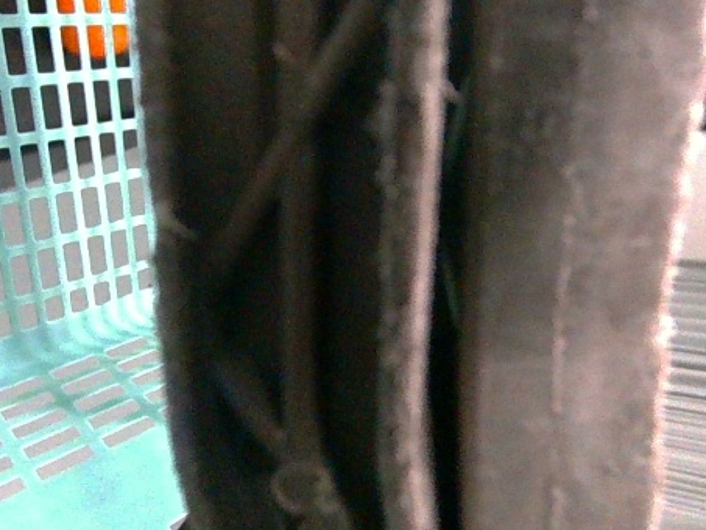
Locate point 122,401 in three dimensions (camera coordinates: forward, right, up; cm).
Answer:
(29.3, -11.0, -6.5)

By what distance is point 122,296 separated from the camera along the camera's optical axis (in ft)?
1.19

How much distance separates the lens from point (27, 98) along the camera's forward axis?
0.30 m

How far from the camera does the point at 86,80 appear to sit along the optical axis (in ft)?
0.97

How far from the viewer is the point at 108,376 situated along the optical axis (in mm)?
311

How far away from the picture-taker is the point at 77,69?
30.5 centimetres

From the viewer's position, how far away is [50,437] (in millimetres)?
269

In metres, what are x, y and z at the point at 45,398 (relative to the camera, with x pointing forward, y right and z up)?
(0.292, -0.148, -0.065)

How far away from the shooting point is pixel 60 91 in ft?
0.87

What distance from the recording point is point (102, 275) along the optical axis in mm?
329

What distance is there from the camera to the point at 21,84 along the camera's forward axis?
0.900 ft
